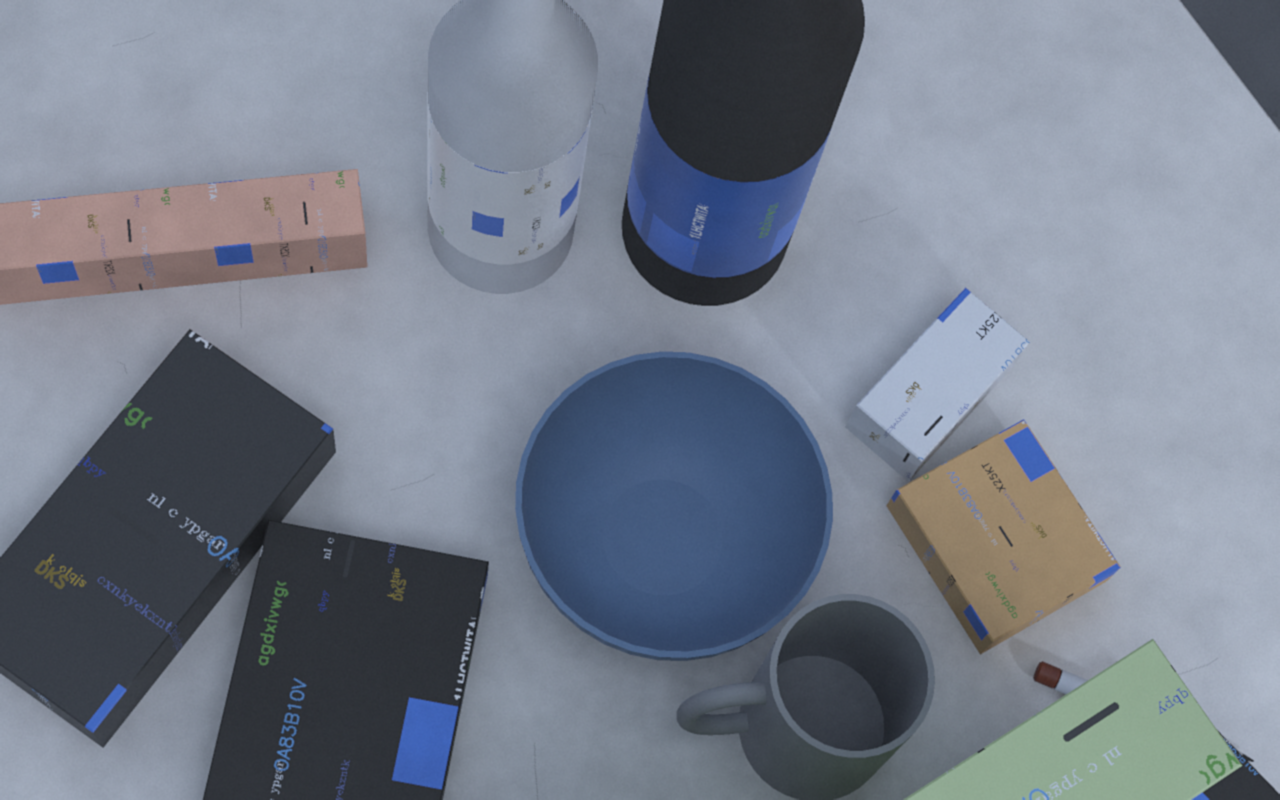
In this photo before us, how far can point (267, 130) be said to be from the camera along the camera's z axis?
125.3cm

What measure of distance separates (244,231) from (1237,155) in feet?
1.74

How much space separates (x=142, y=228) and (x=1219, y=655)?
0.57 m

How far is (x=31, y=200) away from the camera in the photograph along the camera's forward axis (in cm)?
118.1

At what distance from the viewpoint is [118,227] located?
1179 mm

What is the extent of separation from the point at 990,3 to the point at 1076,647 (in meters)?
0.36

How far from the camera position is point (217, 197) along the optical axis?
118.9cm

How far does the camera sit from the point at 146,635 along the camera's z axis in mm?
1121

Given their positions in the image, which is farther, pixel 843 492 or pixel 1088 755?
pixel 843 492

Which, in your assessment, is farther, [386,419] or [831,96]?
[386,419]

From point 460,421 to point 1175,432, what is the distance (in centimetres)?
36.8

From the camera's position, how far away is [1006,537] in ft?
3.88

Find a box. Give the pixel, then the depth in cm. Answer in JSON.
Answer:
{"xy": [936, 384], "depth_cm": 119.9}

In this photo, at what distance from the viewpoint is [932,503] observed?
3.890 feet

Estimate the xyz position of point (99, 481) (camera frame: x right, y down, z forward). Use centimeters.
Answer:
(-25.7, 3.9, 114.3)

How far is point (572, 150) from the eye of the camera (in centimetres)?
110.2

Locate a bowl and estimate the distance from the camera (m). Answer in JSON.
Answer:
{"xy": [673, 505], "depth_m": 1.200}

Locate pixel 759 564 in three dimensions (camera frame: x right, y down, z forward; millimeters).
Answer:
(59, 81, 1184)

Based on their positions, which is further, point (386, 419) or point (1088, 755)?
point (386, 419)
